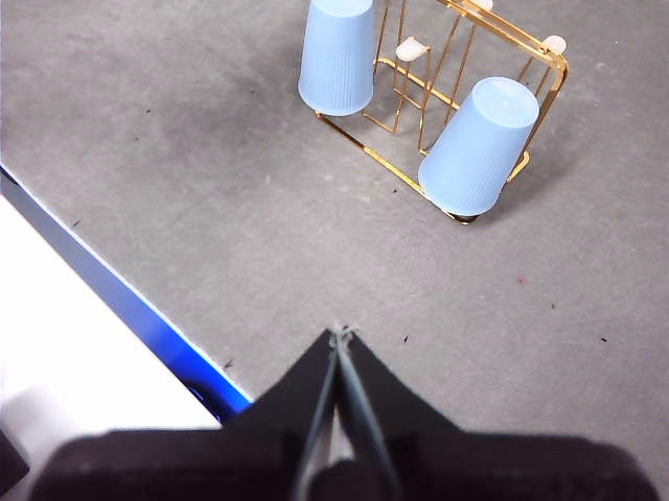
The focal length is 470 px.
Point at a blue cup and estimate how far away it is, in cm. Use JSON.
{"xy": [336, 86], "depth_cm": 45.8}
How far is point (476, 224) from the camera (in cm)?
49.5
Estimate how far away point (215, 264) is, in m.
0.462
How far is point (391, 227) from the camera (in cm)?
49.0
